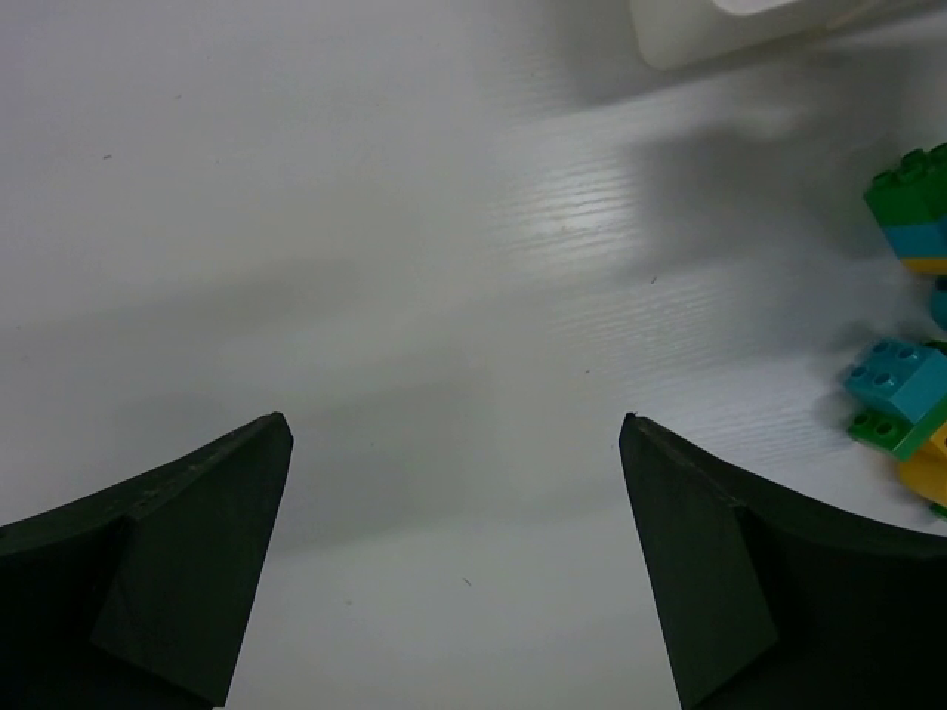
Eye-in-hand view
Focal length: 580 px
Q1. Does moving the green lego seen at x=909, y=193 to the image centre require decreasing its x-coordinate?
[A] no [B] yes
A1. B

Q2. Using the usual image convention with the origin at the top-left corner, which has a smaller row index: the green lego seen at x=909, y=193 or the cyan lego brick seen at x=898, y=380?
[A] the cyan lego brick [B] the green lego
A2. B

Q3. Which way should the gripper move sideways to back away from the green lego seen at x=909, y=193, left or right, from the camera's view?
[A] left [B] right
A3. A

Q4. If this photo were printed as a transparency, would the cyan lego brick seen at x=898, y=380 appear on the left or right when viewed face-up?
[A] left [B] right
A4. B

